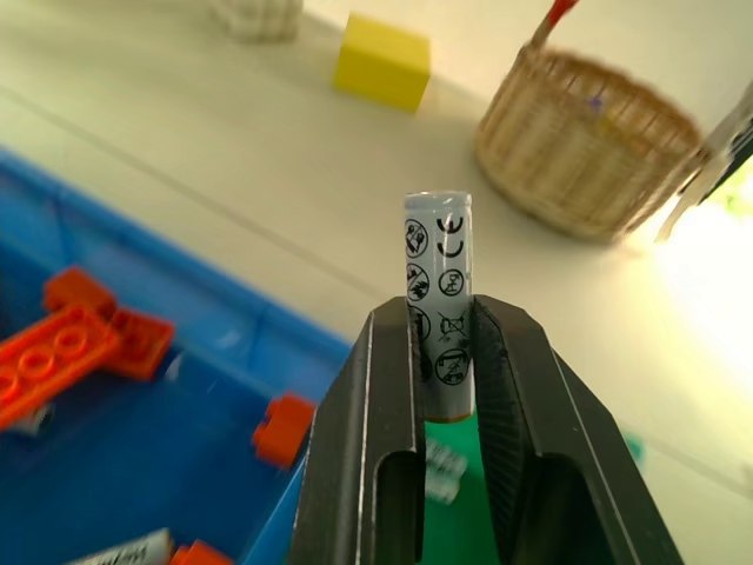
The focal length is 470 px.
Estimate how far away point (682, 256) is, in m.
0.46
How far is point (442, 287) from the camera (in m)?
0.09
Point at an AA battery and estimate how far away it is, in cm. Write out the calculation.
Location: (438, 217)
Edges: (437, 193), (441, 420)
Size in pixels = sqrt((441 - 437)^2 + (420 - 193)^2) = 227 px
True size ≈ 4.7 cm
Depth = focal length * true size / size in pixels = 470 * 4.7 / 227 = 9.7 cm
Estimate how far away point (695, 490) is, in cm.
27.7
